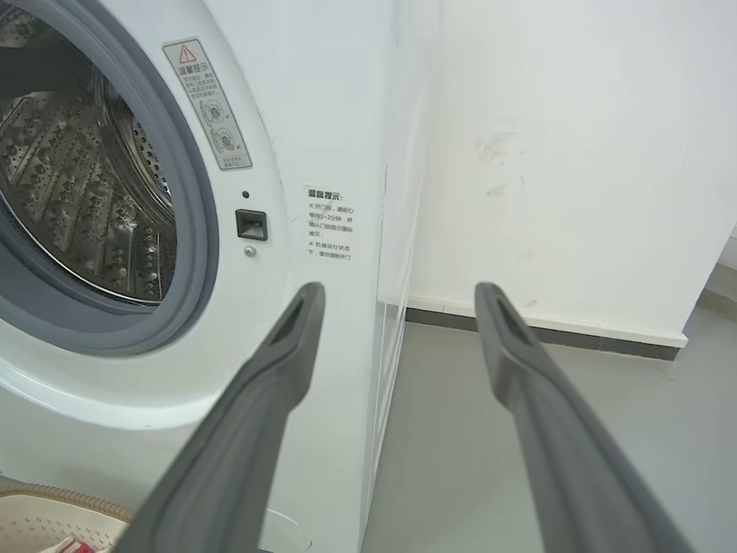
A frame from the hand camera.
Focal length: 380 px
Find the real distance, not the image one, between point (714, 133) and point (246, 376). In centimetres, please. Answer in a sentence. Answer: Going straight from point (714, 133) to point (246, 376) covers 94.3cm.
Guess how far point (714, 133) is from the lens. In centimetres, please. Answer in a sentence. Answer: Looking through the camera, point (714, 133) is about 65.7cm away.
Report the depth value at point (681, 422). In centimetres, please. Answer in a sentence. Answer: From the look of it, point (681, 422) is 71.5cm from the camera.
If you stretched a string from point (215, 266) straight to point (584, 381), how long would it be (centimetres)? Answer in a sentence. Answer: Taking depth into account, point (215, 266) and point (584, 381) are 82.6cm apart.
